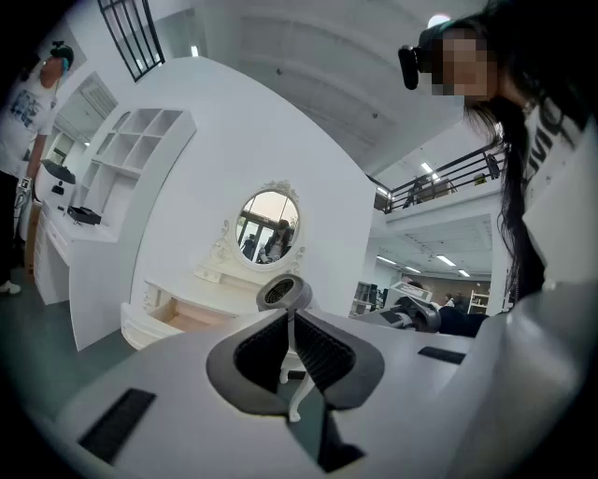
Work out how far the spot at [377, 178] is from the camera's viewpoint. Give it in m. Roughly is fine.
4.41 m.

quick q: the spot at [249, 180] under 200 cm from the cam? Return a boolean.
True

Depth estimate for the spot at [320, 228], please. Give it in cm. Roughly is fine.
107 cm.

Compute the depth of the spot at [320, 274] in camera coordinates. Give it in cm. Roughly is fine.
104 cm.

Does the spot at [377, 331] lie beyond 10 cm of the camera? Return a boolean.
False

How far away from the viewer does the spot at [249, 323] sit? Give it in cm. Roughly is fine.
8 cm.

